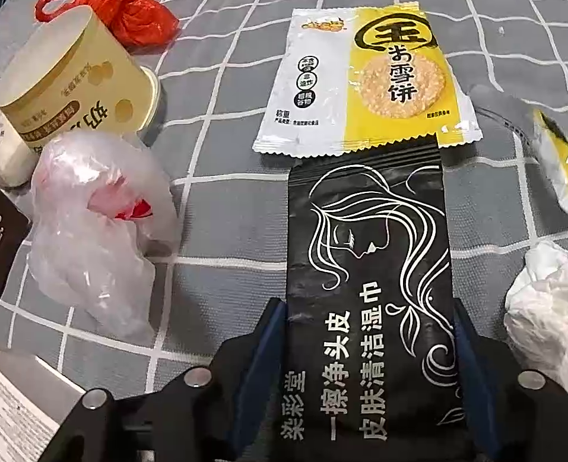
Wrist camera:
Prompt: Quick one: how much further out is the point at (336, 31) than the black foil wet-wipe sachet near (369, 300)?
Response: 0.059 m

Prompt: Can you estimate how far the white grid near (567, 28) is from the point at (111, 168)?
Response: 0.261 m

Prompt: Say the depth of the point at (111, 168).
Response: 0.112 m

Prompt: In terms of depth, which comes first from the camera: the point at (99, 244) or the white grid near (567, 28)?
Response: The point at (99, 244)

